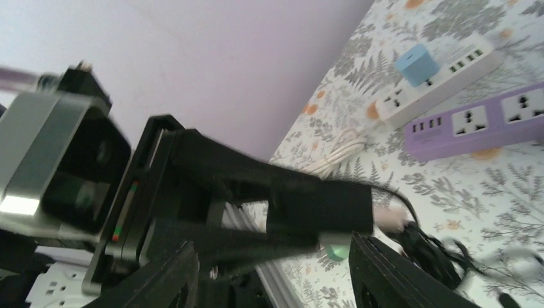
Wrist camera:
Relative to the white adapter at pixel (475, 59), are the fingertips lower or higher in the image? lower
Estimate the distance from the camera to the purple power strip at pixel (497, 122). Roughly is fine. around 30 cm
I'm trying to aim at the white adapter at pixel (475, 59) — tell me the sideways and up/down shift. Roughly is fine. right 25 cm / up 3 cm
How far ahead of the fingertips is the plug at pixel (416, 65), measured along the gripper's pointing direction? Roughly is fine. around 32 cm
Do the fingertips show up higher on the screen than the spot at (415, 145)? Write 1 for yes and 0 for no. 0
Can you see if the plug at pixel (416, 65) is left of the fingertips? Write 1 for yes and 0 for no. 0
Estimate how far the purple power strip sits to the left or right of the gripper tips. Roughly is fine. right 24 cm
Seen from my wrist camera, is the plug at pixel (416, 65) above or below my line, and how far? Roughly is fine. up 2 cm
